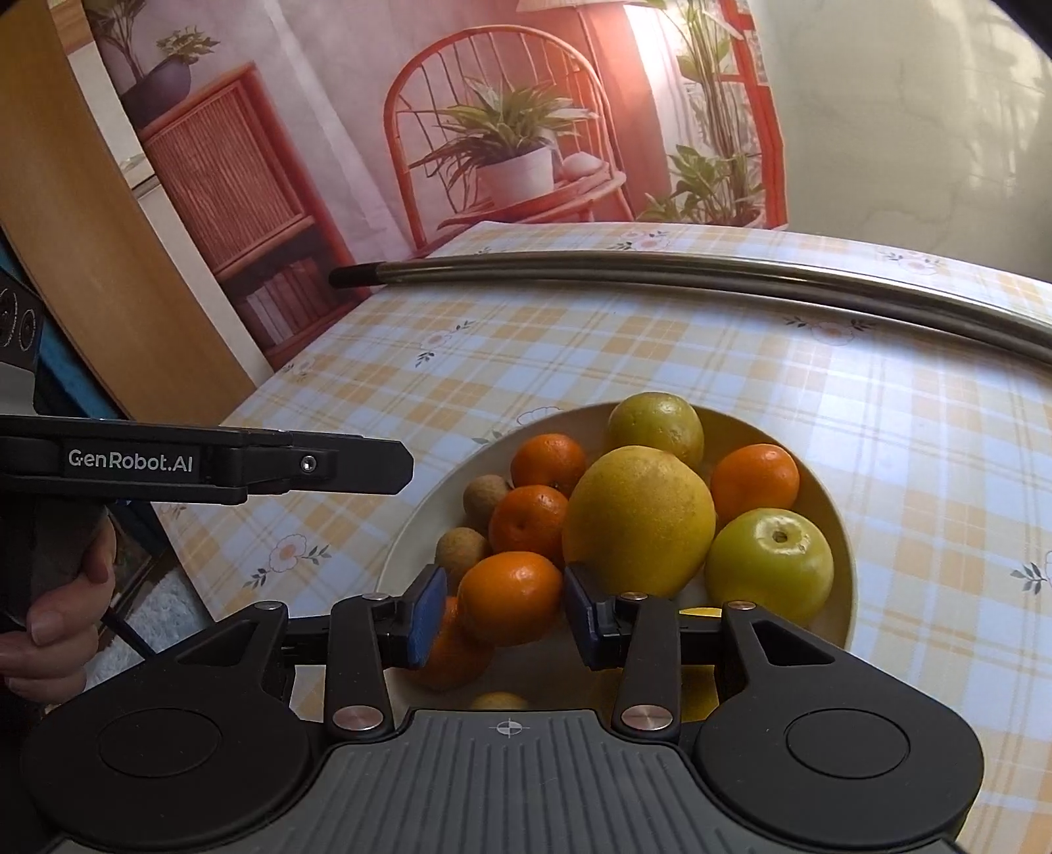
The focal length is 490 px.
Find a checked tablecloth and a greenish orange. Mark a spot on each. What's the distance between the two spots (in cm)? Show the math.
Checked tablecloth: pixel (657, 355), depth ~ 30.9 cm
Greenish orange: pixel (654, 427), depth ~ 19.9 cm
Difference across the image ~ 6.8 cm
Depth difference = 30.9 - 19.9 = 11.0 cm
Straight-line distance = sqrt(difference across the image**2 + depth difference**2) = sqrt(6.8**2 + 11.0**2) = 12.9 cm
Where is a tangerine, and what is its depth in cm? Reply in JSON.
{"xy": [509, 595], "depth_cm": 13.3}
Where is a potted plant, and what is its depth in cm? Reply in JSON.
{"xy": [513, 152], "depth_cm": 71.3}
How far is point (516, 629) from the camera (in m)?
0.13
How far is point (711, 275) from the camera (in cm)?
32.8
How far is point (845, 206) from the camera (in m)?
0.94
